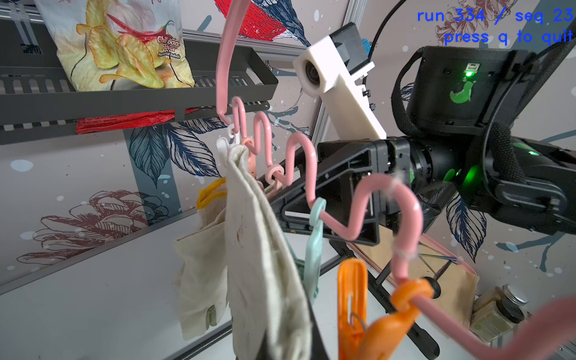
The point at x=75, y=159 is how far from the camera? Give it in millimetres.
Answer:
405 mm
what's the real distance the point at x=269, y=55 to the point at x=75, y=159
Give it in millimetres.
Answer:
461 mm
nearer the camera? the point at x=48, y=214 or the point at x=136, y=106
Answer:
The point at x=136, y=106
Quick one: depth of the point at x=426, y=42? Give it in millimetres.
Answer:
561 mm
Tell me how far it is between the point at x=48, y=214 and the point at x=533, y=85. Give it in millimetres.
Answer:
722 mm
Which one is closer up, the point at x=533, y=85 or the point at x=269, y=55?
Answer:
The point at x=533, y=85
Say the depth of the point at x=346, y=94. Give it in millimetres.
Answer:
158 mm
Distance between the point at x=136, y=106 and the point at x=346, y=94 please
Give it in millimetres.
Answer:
276 mm
